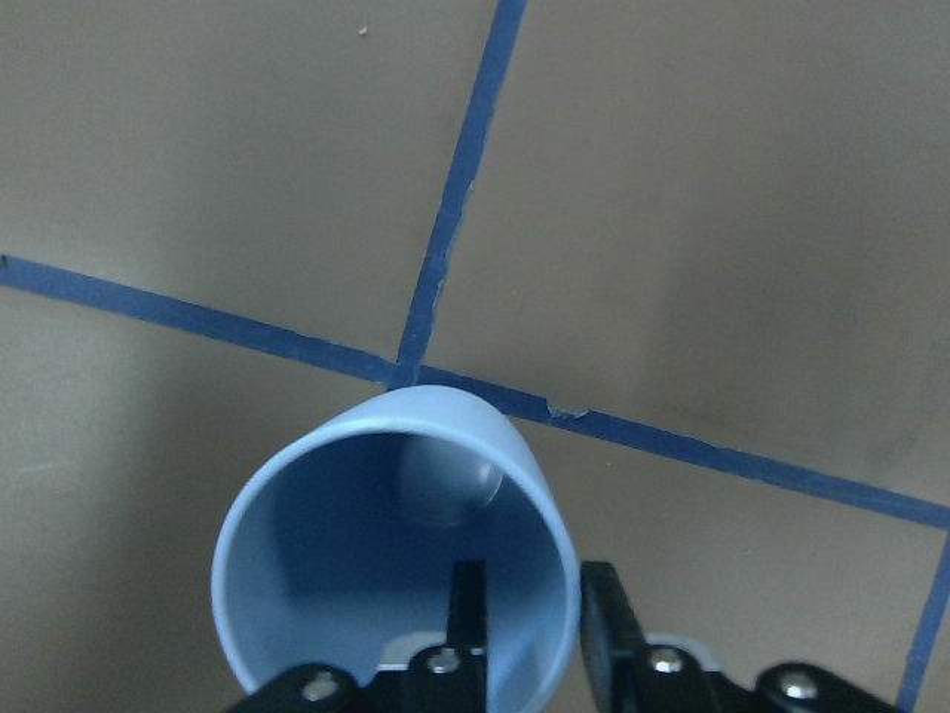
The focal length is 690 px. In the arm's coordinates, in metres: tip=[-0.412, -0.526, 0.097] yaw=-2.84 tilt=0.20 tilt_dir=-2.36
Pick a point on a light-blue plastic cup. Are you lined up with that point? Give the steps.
Light-blue plastic cup: at (328, 593)
Where the gripper would land: (475, 517)
Gap right in the image ≈ -0.048 m
Gap up in the image ≈ -0.003 m
Image right, in the arm's axes = (cos(yaw), sin(yaw)) = (cos(-2.84), sin(-2.84)) = (-0.955, -0.297)
Image up, in the arm's axes = (-sin(yaw), cos(yaw)) = (0.297, -0.955)
Move = gap right × image right + gap up × image up = -0.048 × (-0.955, -0.297) + (-0.003) × (0.297, -0.955) = (0.045, 0.017) m
Target = tip + move = (-0.412, -0.526) + (0.045, 0.017) = (-0.367, -0.509) m
Length of the move = √(0.045² + 0.017²) = 0.048 m
Lined up (within 0.02 m)? 0.048 ≥ 0.02, so no
